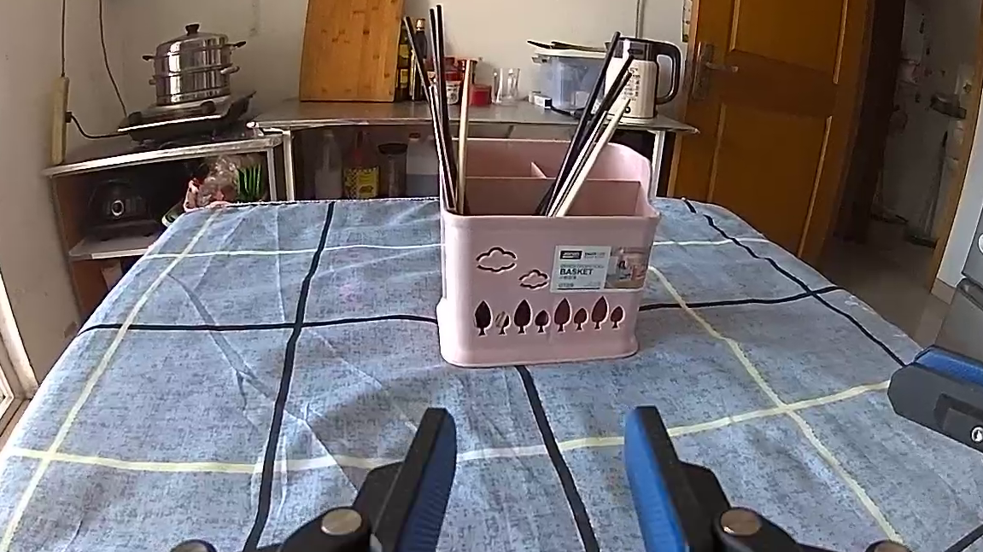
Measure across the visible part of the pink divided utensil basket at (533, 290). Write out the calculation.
True span ≈ 13.9 cm
Opposite edges: (442, 251), (648, 258)
Apparent span = sqrt((648 - 442)^2 + (258 - 251)^2) = 206 px
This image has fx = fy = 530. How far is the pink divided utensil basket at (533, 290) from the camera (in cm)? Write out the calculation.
Distance = focal length * true span / apparent span = 530 * 13.9 / 206 = 35.8 cm
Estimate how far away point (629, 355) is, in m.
0.387
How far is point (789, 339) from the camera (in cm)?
41.5
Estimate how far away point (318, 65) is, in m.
1.415
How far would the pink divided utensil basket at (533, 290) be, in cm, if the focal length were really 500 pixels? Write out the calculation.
Distance = focal length * true span / apparent span = 500 * 13.9 / 206 = 33.7 cm
